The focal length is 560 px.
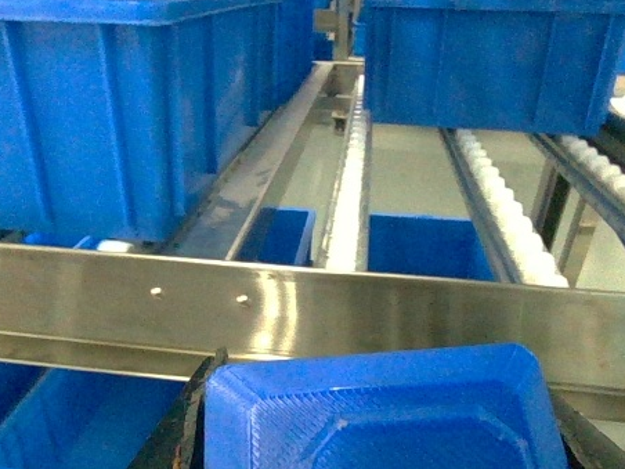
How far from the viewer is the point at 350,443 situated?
0.064m

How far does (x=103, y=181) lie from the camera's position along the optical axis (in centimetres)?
39.9

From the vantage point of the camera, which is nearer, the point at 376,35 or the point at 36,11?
the point at 36,11

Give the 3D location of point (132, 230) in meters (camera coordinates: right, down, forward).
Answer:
(-0.134, -0.003, 0.413)

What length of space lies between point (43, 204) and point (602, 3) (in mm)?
672

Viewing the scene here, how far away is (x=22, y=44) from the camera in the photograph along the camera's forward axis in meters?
0.364

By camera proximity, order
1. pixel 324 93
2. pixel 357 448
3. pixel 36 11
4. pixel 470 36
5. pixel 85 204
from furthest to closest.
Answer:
pixel 324 93, pixel 470 36, pixel 85 204, pixel 36 11, pixel 357 448

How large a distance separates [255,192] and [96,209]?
141 millimetres

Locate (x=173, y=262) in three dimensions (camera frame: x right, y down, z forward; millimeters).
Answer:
(-89, 18, 355)

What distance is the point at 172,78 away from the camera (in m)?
0.392

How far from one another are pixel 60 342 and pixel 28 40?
0.205 meters

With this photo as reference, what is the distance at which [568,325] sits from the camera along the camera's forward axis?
0.340 metres

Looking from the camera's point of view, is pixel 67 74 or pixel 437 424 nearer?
pixel 437 424

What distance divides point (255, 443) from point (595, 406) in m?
0.366

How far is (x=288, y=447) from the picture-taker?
0.213 ft

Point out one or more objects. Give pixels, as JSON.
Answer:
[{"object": "rail", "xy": [267, 307]}]

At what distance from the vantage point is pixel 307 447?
0.064 meters

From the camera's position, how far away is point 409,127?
791 millimetres
